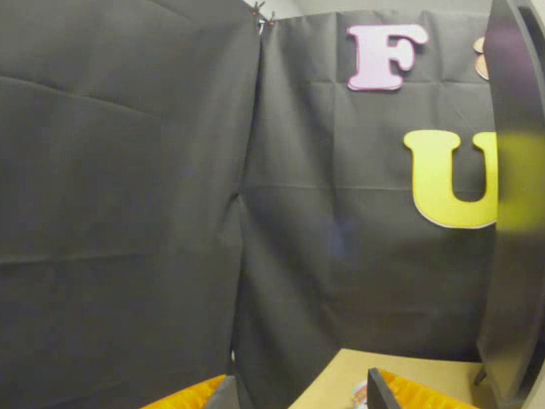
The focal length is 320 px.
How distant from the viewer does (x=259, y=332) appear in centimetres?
105.0

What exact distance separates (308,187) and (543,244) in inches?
29.92

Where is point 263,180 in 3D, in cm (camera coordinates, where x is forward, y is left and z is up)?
(107.5, 3.1, 9.4)

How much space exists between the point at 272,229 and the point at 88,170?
0.615 m

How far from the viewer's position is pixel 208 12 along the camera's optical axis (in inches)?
37.80

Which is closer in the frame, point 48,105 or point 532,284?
point 532,284

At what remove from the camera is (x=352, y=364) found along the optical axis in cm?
81.2

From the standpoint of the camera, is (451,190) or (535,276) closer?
(535,276)

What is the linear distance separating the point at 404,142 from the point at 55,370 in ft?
3.948

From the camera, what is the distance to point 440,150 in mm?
860

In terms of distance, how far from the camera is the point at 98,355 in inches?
24.24

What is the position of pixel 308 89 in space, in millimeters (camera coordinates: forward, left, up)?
(1077, -121, 472)

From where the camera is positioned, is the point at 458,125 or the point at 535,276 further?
the point at 458,125

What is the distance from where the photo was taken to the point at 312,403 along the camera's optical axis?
60.1 centimetres

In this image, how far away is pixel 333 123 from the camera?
102.4 cm

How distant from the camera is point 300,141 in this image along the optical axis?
1054 mm

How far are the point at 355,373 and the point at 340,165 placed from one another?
725mm
